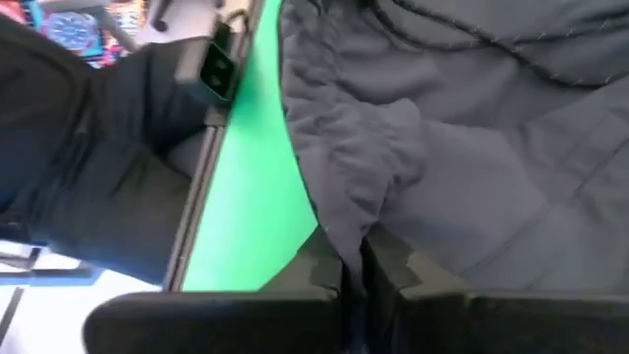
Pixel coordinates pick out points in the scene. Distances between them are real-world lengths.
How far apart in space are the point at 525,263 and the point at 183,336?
0.593ft

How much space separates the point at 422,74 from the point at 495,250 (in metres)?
0.12

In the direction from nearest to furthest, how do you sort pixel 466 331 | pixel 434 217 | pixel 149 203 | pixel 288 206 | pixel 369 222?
pixel 466 331
pixel 369 222
pixel 434 217
pixel 288 206
pixel 149 203

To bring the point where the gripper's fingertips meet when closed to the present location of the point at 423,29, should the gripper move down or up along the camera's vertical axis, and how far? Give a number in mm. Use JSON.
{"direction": "up", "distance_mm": 120}

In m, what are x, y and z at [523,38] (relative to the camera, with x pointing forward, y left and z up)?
(0.209, -0.140, 0.092)

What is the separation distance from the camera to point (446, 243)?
0.16m

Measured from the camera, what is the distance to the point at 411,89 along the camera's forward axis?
0.674 ft

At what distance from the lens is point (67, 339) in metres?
1.29

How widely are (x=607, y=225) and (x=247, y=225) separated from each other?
0.24 metres

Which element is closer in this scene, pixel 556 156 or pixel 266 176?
pixel 556 156

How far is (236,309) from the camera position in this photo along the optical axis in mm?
34

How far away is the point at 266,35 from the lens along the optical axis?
345 millimetres

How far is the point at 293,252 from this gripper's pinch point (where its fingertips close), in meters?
0.15

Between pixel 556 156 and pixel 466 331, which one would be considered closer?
pixel 466 331

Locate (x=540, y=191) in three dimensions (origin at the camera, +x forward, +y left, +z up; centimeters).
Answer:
(18.1, -13.1, -0.8)

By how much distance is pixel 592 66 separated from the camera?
7.92 inches

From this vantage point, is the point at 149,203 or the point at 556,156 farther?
the point at 149,203

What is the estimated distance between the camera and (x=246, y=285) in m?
0.25

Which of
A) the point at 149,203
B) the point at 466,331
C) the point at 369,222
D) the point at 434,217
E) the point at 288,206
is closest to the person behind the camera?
the point at 466,331

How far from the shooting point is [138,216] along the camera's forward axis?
581mm

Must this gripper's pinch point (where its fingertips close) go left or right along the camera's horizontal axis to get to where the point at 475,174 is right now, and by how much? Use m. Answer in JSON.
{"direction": "right", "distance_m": 0.081}

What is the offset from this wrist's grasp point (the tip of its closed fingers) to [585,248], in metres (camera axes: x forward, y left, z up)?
(0.058, -0.134, -0.019)

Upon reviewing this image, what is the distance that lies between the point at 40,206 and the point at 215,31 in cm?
53.8

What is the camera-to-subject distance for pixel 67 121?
1.990 feet

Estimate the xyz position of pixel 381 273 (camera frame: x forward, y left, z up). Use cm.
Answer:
(6.8, -1.5, -2.1)

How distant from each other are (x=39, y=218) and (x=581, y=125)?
79.0 cm
